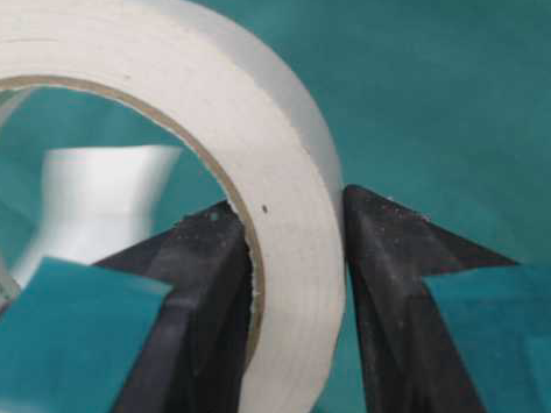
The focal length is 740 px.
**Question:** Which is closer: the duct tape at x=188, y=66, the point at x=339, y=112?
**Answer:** the duct tape at x=188, y=66

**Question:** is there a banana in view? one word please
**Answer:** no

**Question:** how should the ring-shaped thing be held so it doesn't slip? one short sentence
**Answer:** pinch its band firmly between the two fingers, one on the inside and one on the outside.

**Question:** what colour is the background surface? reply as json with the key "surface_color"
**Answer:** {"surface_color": "teal"}

